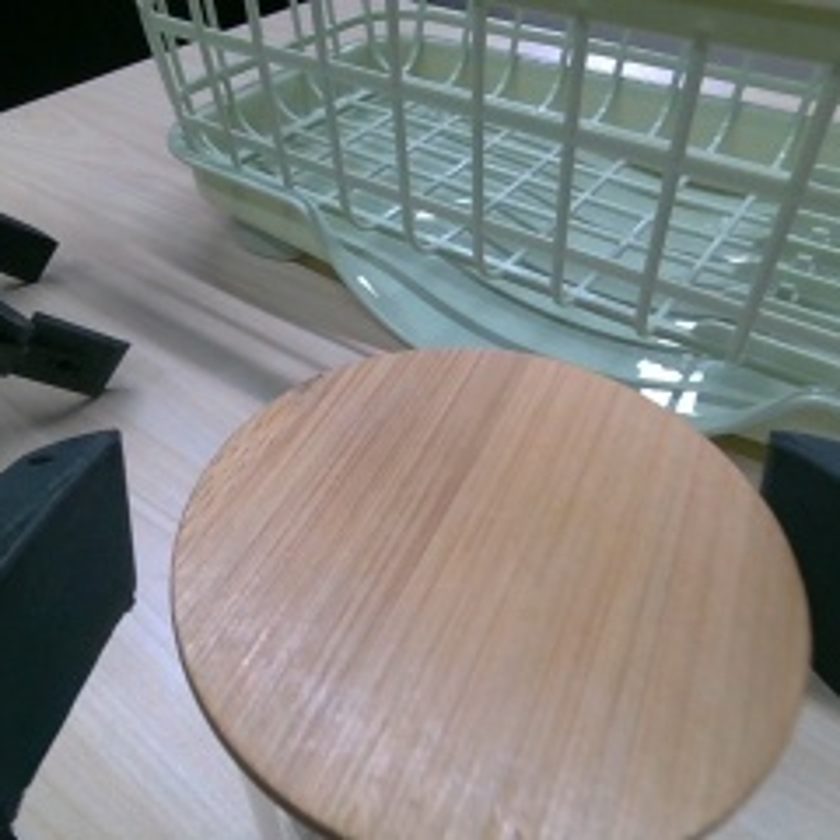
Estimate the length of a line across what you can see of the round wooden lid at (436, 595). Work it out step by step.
Physical size: about 6.5 cm
Endpoints: (173, 595), (803, 595)
Size in the image = 803 - 173 = 630 px
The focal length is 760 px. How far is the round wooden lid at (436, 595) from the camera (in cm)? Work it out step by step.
Distance from the camera = focal length * physical size / size in the image = 760 * 6.5 / 630 = 7.8 cm
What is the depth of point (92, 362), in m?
0.276
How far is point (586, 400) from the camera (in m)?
0.101
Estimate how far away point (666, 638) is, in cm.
7.6
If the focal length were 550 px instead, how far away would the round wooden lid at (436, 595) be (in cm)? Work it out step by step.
Distance from the camera = focal length * physical size / size in the image = 550 * 6.5 / 630 = 5.7 cm
